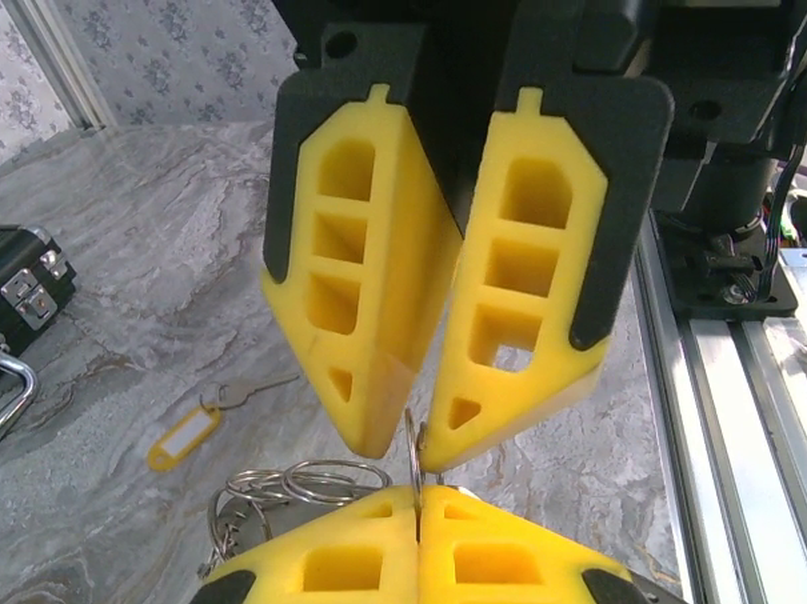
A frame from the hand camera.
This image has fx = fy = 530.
how far is the hand from the yellow tag @ (184, 438) at the finger tips
a: 54 cm b: 26 cm
b
